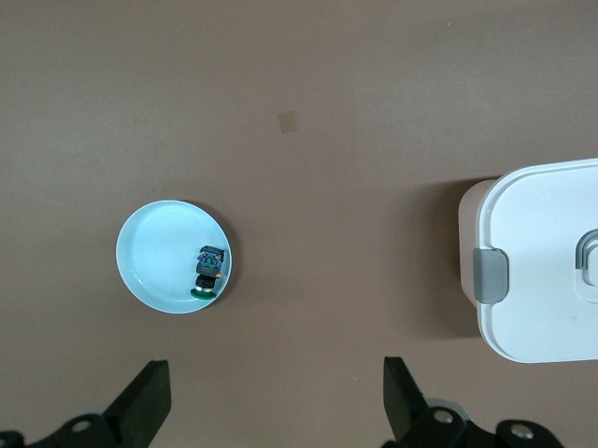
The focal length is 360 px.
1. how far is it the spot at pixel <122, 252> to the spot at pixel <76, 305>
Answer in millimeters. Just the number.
140
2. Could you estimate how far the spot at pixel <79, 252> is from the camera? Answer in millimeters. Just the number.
596
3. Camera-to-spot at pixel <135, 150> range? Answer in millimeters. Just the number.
562
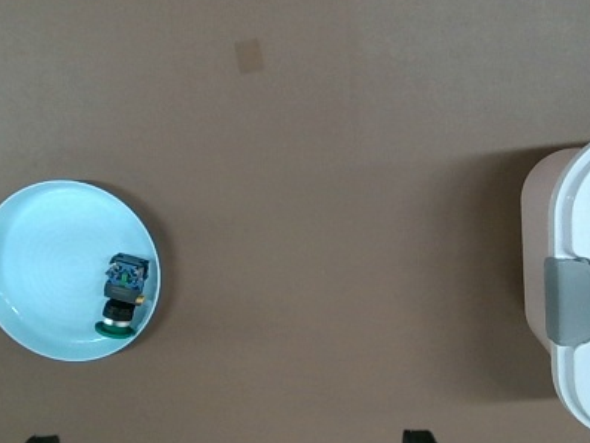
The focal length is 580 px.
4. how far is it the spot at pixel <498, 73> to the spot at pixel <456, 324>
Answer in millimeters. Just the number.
247
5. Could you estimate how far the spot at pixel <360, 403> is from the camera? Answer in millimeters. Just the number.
602
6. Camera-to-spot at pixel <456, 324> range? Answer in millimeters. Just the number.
586
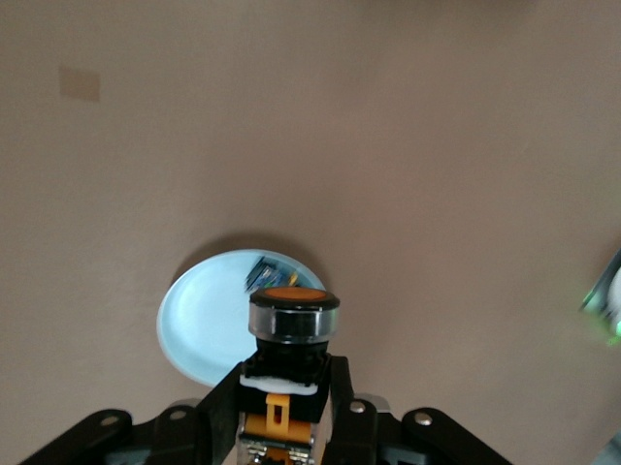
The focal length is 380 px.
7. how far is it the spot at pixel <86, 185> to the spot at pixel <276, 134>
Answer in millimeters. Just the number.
180
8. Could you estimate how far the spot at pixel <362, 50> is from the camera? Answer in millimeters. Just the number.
336
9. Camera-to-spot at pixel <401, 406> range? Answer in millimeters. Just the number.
544
